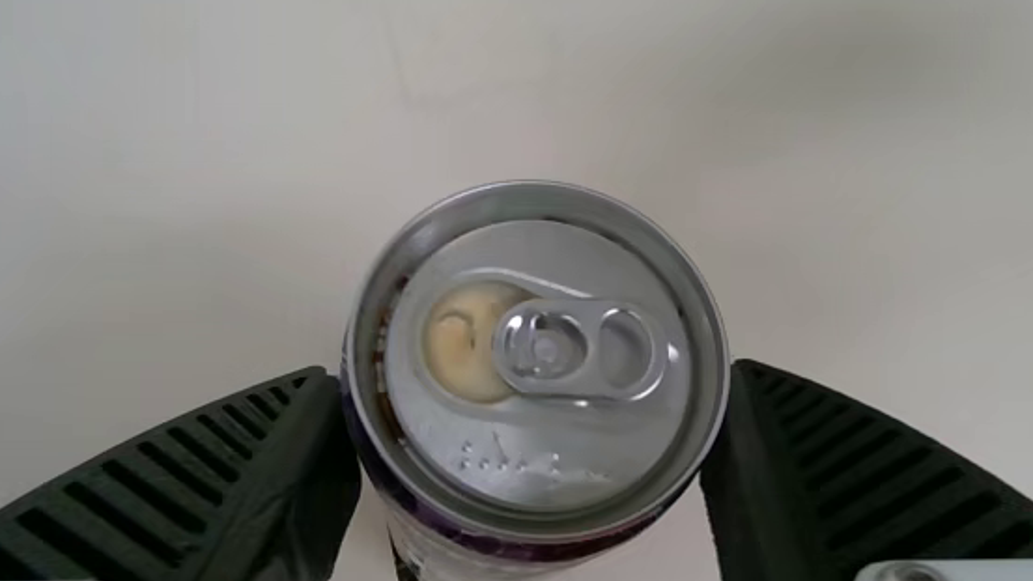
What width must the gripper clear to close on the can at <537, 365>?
~5.8 centimetres.
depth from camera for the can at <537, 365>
~10.6 centimetres.
